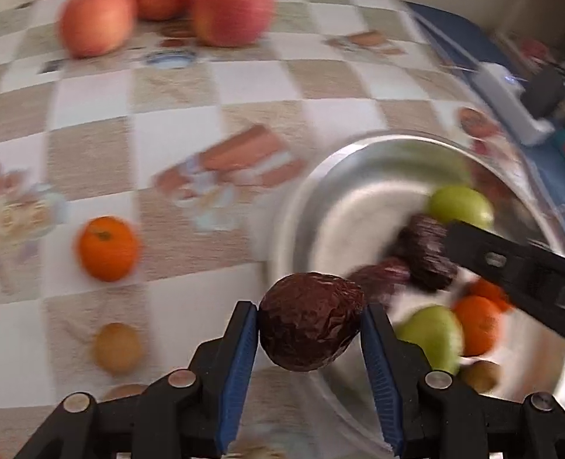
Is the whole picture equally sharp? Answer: No, the item between the gripper fingers is fairly sharp while much of the background is blurry.
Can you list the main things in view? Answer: Gripper, round metal dish, assorted fruit-like items, checked tablecloth
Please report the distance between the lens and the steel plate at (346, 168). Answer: 22.6 cm
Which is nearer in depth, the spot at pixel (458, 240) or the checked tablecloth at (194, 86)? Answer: the spot at pixel (458, 240)
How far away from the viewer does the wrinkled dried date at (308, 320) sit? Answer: 10.8 cm
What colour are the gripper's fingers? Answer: The gripper's fingers are dark, with a black and navy blue look.
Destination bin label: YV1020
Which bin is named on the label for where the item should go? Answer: The label says the item should go to bin YV1020.
